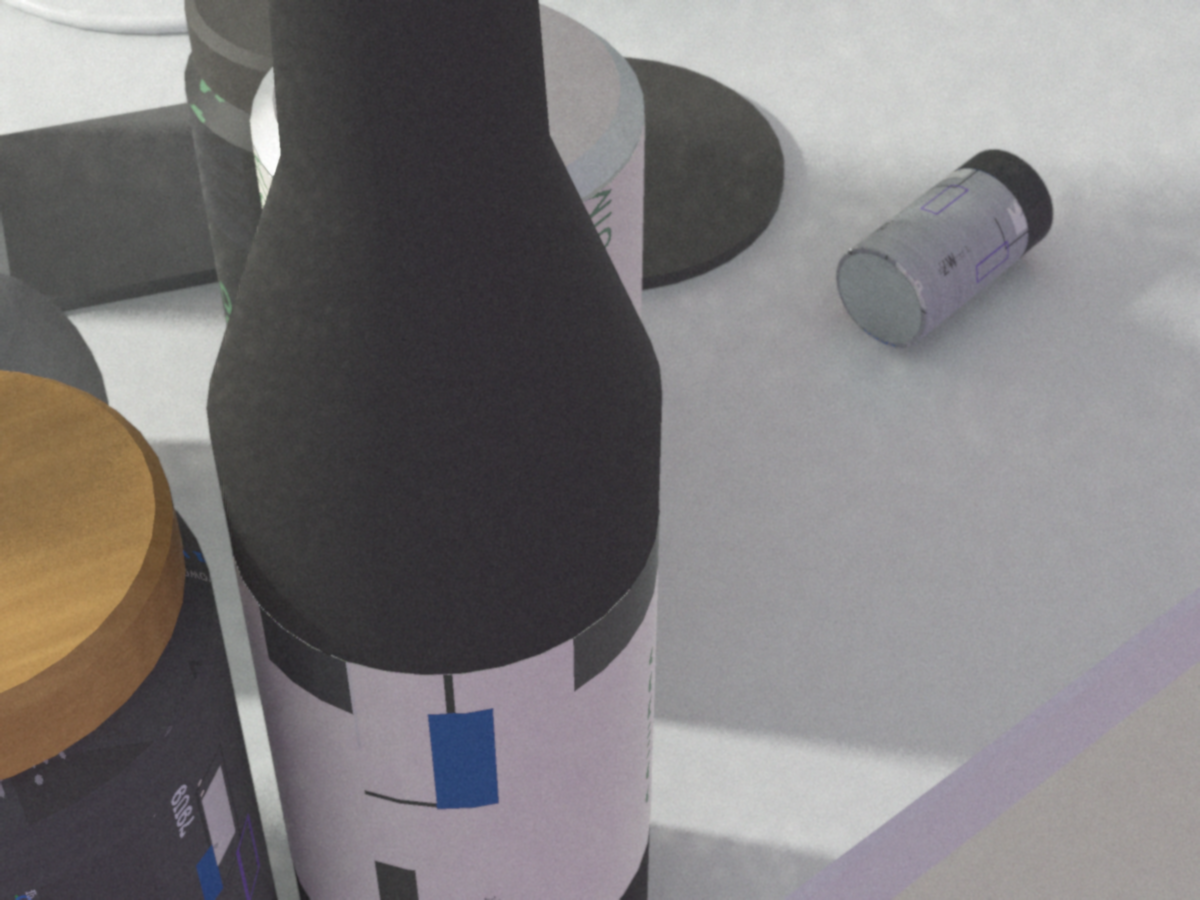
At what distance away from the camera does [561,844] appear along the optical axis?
0.31m

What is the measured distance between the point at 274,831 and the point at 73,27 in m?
0.27

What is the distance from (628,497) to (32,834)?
0.09 meters

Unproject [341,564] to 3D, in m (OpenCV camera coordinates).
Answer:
(-0.032, 0.014, 0.257)

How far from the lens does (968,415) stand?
465mm

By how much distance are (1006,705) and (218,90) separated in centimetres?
19.4

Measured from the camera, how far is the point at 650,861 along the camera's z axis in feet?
1.26

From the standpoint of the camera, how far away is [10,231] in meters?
0.50

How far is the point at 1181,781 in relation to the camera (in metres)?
1.53

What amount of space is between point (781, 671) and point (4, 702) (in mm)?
200

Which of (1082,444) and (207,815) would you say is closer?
(207,815)

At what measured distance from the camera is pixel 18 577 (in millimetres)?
260

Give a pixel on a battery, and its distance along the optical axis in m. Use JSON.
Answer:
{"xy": [944, 247], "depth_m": 0.468}

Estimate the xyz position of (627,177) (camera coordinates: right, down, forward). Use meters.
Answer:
(0.005, -0.045, 0.343)

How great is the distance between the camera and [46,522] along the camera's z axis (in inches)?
10.47

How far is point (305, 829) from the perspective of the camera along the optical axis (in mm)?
315

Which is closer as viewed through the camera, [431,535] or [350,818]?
[431,535]

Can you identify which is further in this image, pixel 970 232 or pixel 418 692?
pixel 970 232
